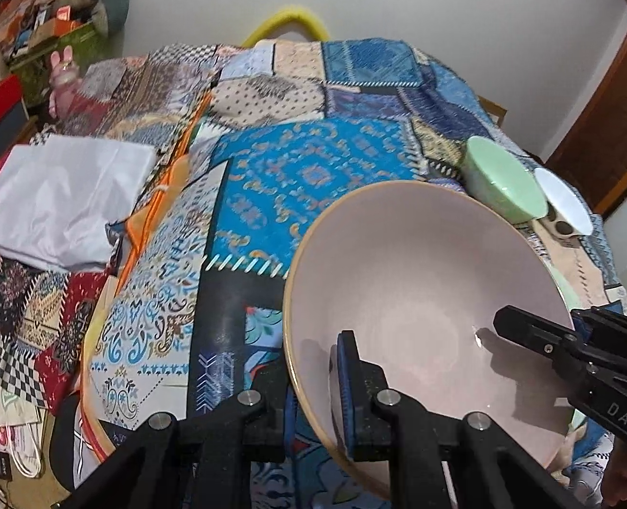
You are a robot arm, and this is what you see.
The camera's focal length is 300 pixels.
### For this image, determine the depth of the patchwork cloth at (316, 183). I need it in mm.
296 mm

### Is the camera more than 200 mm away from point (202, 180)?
yes

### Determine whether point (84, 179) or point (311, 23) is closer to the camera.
point (84, 179)

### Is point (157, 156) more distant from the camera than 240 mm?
yes

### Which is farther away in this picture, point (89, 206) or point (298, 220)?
point (89, 206)

